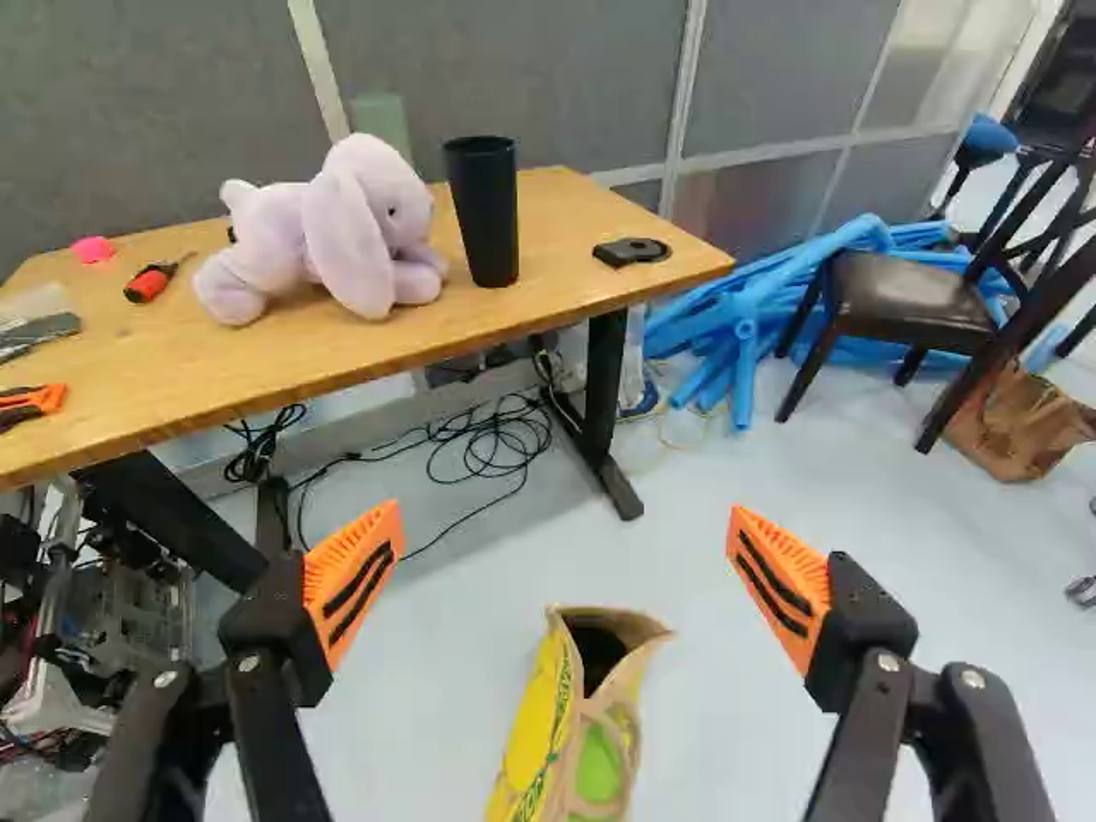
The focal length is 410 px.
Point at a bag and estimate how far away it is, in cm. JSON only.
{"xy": [569, 769], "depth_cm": 54.0}
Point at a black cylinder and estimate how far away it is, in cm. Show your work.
Position in the image: (482, 166)
Edge pixels: (458, 212), (516, 210)
Size in pixels = sqrt((516 - 458)**2 + (212 - 210)**2) = 58 px
Physical size ~ 6.9 cm
Depth = focal length * physical size / size in pixels = 410 * 6.9 / 58 = 48.8 cm
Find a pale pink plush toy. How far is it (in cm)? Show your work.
Position in the image: (348, 230)
Edge pixels: (194, 283), (430, 205)
Size in pixels = sqrt((430 - 194)**2 + (283 - 205)**2) = 249 px
Physical size ~ 28.7 cm
Depth = focal length * physical size / size in pixels = 410 * 28.7 / 249 = 47.3 cm
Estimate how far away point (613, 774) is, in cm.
62.8
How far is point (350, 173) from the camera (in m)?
0.422
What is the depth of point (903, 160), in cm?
173.7
